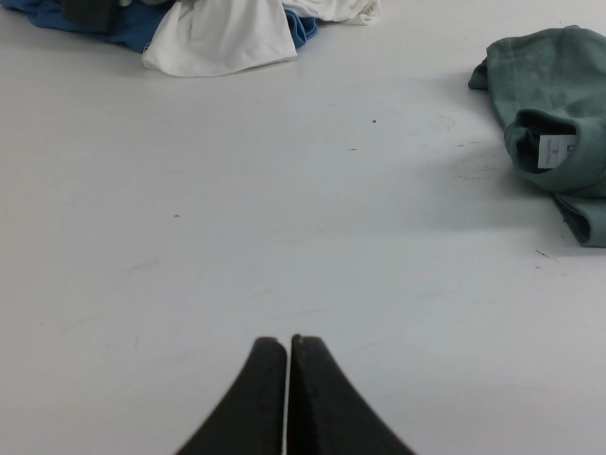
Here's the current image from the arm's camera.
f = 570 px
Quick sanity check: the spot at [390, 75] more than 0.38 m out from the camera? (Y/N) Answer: Y
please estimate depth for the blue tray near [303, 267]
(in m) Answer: I can't find the blue tray in this picture.
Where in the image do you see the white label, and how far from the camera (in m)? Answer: [555, 150], 0.346 m
